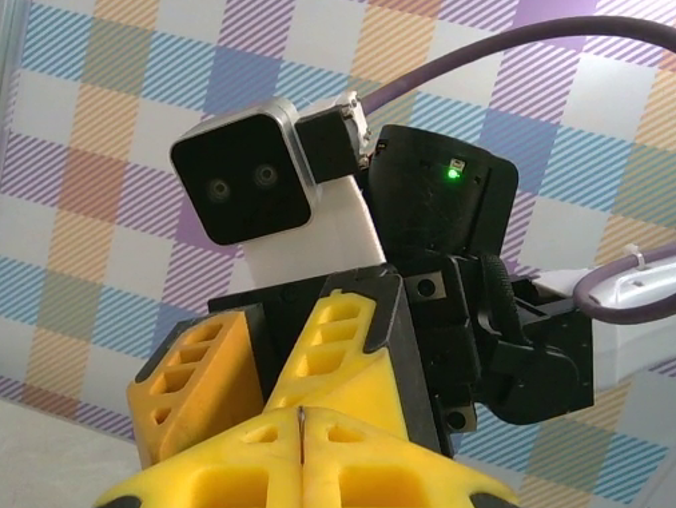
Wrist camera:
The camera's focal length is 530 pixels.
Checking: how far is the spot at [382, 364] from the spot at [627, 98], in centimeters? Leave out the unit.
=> 66.1
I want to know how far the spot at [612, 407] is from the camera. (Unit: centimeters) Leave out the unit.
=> 69.7
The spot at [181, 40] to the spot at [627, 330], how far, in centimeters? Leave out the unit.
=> 61.1
